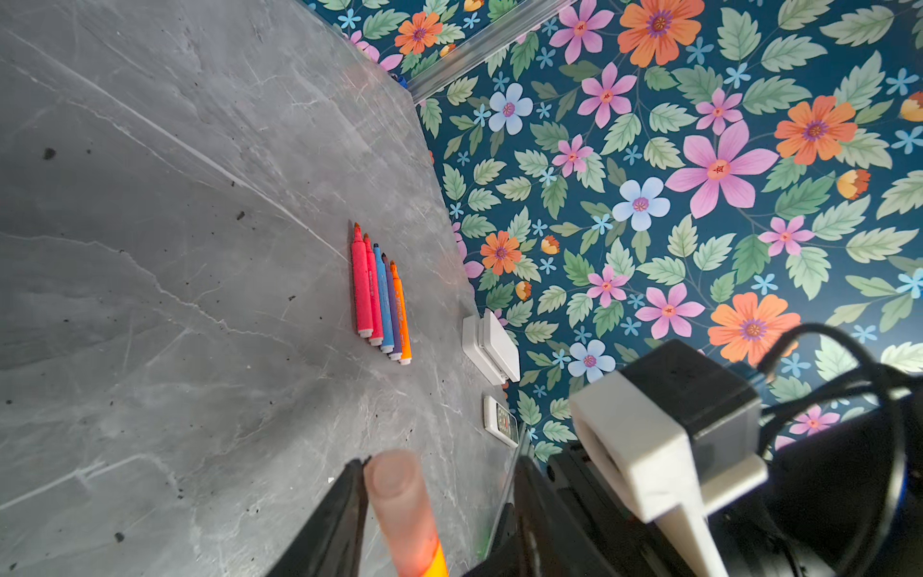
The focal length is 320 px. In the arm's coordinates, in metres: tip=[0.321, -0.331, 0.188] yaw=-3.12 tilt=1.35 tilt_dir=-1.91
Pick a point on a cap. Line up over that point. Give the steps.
Cap: at (399, 494)
Spot straight below the gripper: (146, 521)
Error right in the image ≈ -0.011 m, ignoring height (the point only appears right of the landing spot because of the viewpoint)
Error up in the image ≈ -0.004 m
Image right, in the arm's axes = (cos(yaw), sin(yaw)) = (cos(-3.12), sin(-3.12)) = (-1.000, -0.022)
Image up, in the arm's axes = (-sin(yaw), cos(yaw)) = (0.022, -1.000)
Move = error right * image right + error up * image up = -0.011 * (-1.000, -0.022) + (-0.004) * (0.022, -1.000) = (0.011, 0.004) m
New position = tip + move = (0.321, -0.331) + (0.011, 0.004) = (0.332, -0.327) m
Distance to move = sqrt(0.011^2 + 0.004^2) = 0.012 m
Already lined up (within 0.02 m)? 0.012 < 0.02, so yes
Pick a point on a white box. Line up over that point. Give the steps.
White box: at (491, 344)
Spot straight below the gripper: (146, 521)
Error right in the image ≈ 0.350 m
Error up in the image ≈ 0.255 m
Image right, in the arm's axes = (cos(yaw), sin(yaw)) = (cos(-3.12), sin(-3.12)) = (-1.000, -0.022)
Image up, in the arm's axes = (-sin(yaw), cos(yaw)) = (0.022, -1.000)
Move = error right * image right + error up * image up = 0.350 * (-1.000, -0.022) + 0.255 * (0.022, -1.000) = (-0.344, -0.263) m
New position = tip + move = (0.321, -0.331) + (-0.344, -0.263) = (-0.023, -0.594) m
Distance to move = sqrt((-0.344)^2 + (-0.263)^2) = 0.433 m
Already lined up (within 0.02 m)? 0.433 >= 0.02, so no
